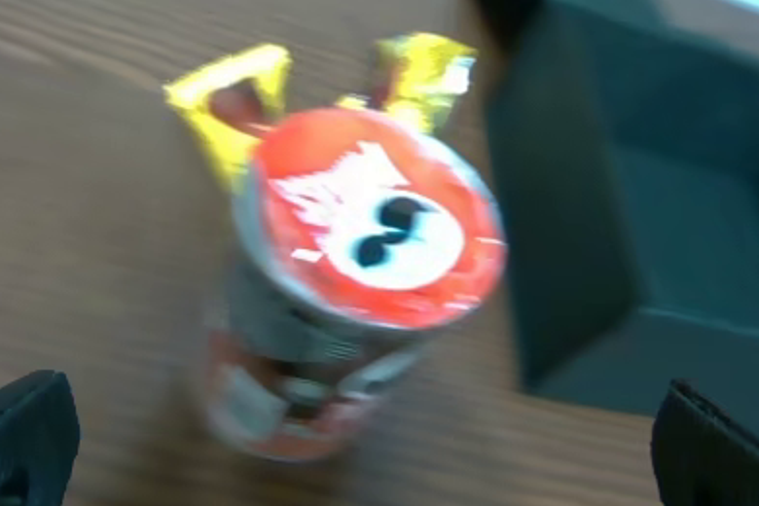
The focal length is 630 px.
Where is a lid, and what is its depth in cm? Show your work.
Pixel: (380, 215)
Edge pixels: (251, 163), (494, 280)
Apparent size = √((494 - 251)² + (280 - 163)²) = 270 px
Actual size ≈ 6.8 cm
Depth = focal length · actual size / apparent size = 630 · 6.8 / 270 = 15.9 cm
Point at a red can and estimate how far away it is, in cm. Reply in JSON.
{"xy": [366, 263], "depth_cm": 15.1}
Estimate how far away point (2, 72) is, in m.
0.280
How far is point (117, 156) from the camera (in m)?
0.271
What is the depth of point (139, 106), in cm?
29.3
